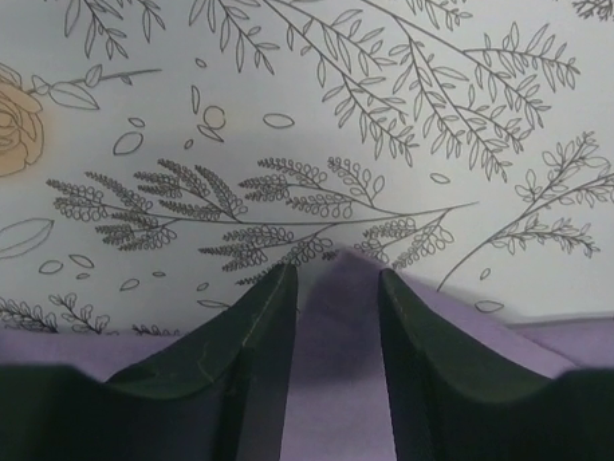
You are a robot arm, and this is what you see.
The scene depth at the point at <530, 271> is 15.6 cm.
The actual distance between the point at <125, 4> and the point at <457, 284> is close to 11.7 cm.
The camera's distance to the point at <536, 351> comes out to 15.9 cm.
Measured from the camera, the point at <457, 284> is 15.6 cm away.
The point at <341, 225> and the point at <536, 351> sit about 7.3 cm from each other.
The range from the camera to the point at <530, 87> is 13.7 cm.
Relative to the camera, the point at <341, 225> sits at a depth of 14.8 cm.
